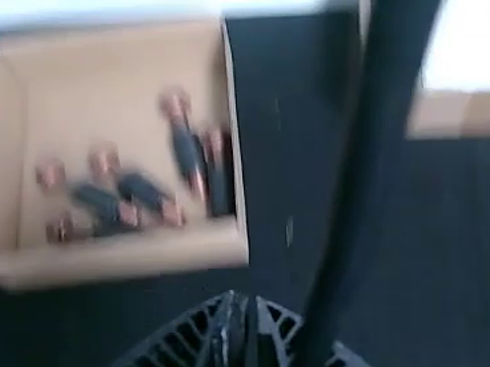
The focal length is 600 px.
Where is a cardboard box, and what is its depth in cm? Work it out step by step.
Pixel: (65, 92)
Opposite edges: (90, 31), (112, 278)
Apparent size = √((112 − 90)² + (278 − 31)²) = 248 px
Physical size ≈ 16.8 cm
Depth = focal length × physical size ÷ apparent size = 600 × 16.8 ÷ 248 = 40.6 cm
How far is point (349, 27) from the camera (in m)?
0.444
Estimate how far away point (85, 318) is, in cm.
37.6
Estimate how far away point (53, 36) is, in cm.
40.9
